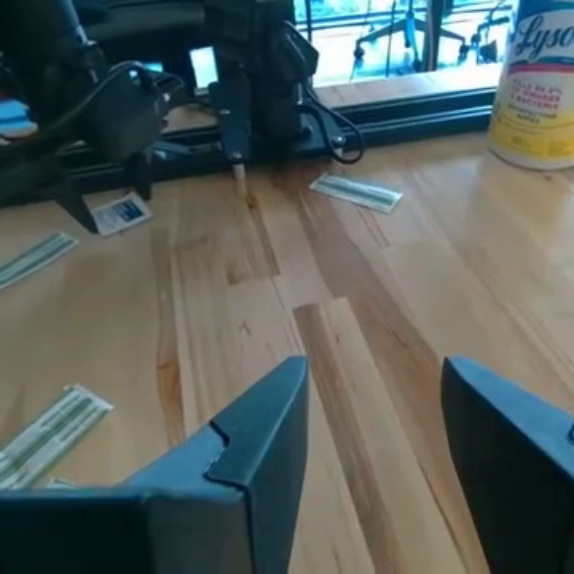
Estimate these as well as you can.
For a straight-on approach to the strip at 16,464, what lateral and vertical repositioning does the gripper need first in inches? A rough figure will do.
8 in left and 6 in down, roughly.
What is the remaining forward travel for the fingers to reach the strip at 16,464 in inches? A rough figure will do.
Roughly 6 in ahead of the tips.
